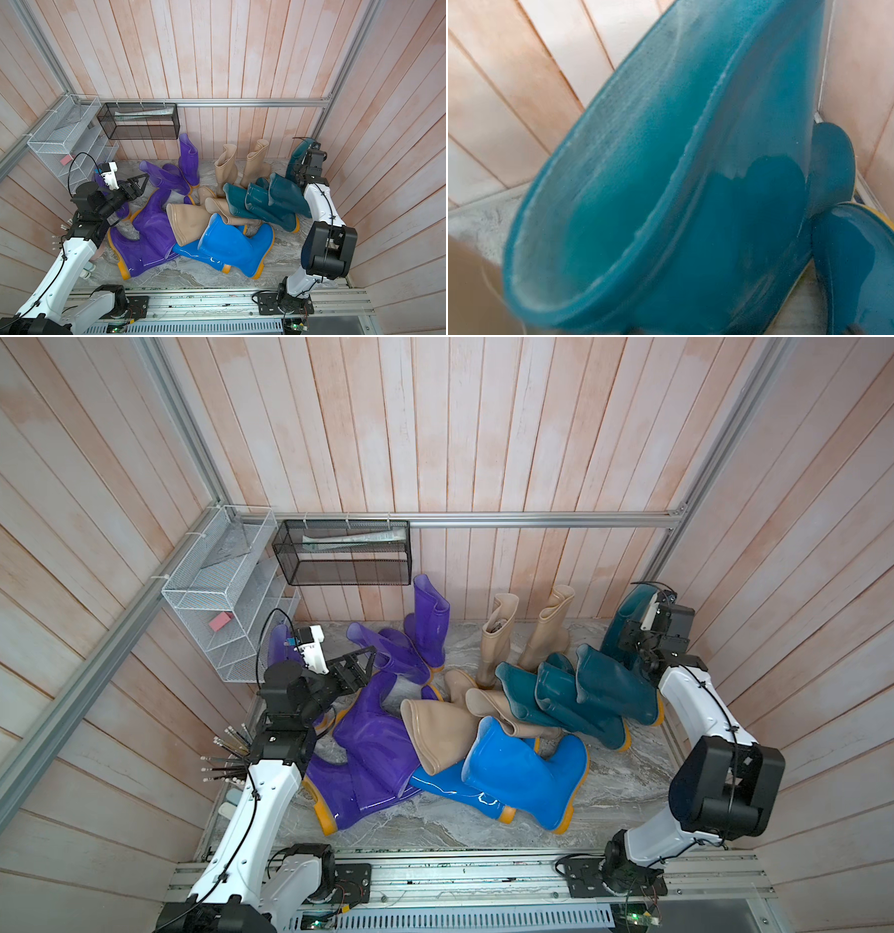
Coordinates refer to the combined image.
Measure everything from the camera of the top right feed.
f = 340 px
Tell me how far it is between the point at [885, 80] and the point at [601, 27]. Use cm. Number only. 28.6
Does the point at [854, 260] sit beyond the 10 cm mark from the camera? yes
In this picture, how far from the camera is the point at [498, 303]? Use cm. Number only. 25.0
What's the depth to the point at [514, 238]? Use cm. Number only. 9.3
